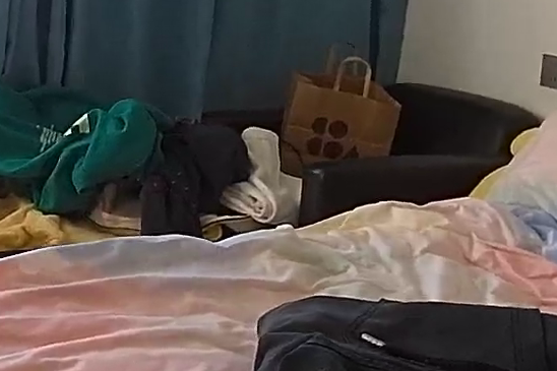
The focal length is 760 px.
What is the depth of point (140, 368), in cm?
67.1
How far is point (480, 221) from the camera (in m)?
1.112
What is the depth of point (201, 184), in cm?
160.8
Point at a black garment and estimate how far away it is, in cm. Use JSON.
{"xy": [200, 159], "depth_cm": 161.9}
